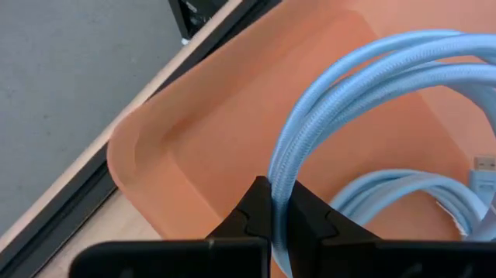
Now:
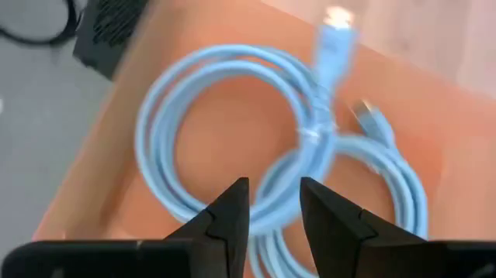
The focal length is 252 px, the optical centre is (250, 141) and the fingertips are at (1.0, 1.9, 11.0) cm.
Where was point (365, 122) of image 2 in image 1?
[481, 178]
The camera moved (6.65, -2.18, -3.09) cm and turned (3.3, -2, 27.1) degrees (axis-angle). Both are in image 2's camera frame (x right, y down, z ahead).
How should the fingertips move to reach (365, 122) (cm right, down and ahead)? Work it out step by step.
In image 1: (481, 178)
Lens distortion: small
Without the rotation = (481, 178) rotated by (-3.3, 2, -27.1) degrees = (491, 79)
Disparity in x = 491 − 365 = 126 px
Pixels from centre = 491 − 250 = 241 px
Depth = (focal length × move right − pixels from centre × move ahead) ÷ disparity = (252 × 6.65 − 241 × (-3.09)) ÷ 126 = (1675.8 − (-744.69)) ÷ 126 = 2420.49 ÷ 126 = 19.2 cm
Right of the camera = (x − centre x) × depth ÷ focal length = (365 − 250) × 19.2 ÷ 252 = 8.8 cm
Down from the camera = (y − centre y) × depth ÷ focal length = (122 − 141) × 19.2 ÷ 252 = -1.4 cm
From the fingertips = (right, down, depth) − fingertips = (8.8, -1.4, 19.2) − (1.0, 1.9, 11.0) = (7.8, -3.3, 8.2) cm
Between the fingers? no
